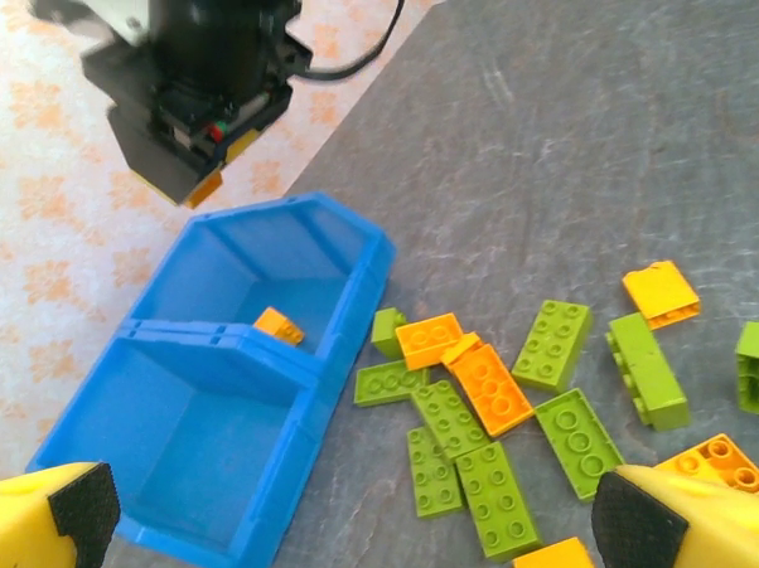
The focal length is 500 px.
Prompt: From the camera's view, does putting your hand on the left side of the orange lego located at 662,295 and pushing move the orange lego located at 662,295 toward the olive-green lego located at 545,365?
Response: no

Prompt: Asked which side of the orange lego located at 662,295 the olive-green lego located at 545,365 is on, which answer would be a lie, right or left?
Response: right

